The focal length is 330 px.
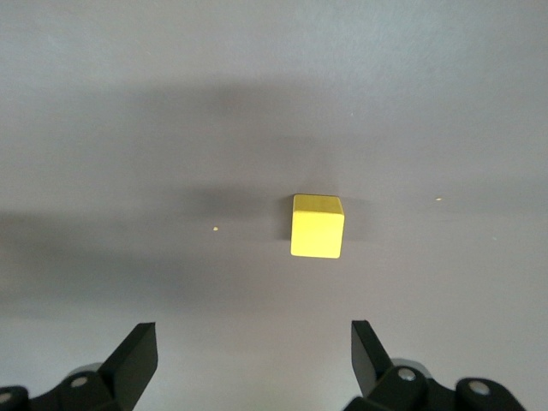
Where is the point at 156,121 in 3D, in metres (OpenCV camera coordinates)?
(-0.123, -0.088, 0.339)

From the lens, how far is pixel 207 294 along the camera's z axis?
1.382 ft

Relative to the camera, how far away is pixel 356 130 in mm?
327

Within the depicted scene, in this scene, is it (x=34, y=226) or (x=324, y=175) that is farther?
(x=34, y=226)

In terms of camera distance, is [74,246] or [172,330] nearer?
[74,246]

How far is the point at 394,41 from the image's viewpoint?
0.962 ft

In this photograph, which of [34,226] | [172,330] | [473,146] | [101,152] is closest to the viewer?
[473,146]

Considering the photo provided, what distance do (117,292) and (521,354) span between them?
1.726 ft

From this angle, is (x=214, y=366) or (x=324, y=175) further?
(x=214, y=366)

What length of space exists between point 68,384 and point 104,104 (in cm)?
30.6

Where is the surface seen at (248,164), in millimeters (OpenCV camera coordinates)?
(-29, -44, 350)

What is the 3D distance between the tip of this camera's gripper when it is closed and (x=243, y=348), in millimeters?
322

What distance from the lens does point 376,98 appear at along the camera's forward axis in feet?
1.028

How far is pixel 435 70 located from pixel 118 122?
31.4 centimetres

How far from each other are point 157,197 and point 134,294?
14.9 centimetres

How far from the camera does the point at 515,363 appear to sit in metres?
0.425

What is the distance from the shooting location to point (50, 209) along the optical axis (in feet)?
1.284

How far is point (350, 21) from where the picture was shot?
0.290m

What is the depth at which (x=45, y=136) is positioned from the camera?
0.356 meters

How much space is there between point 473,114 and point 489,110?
0.014m

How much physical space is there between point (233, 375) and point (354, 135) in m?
0.374

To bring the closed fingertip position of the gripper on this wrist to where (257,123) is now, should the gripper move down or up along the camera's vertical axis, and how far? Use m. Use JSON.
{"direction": "up", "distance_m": 0.143}

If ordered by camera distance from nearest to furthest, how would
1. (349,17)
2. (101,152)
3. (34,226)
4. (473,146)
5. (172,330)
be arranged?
(349,17) → (473,146) → (101,152) → (34,226) → (172,330)

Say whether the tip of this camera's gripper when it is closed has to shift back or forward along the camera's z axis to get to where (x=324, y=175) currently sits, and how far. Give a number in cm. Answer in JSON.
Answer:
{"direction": "forward", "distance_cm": 18.4}

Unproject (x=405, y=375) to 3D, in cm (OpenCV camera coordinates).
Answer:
(4.0, 5.3, 10.3)

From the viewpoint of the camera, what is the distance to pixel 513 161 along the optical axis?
325 mm

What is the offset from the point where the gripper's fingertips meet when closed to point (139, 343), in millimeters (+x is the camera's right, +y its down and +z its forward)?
(-43, -6, -34)
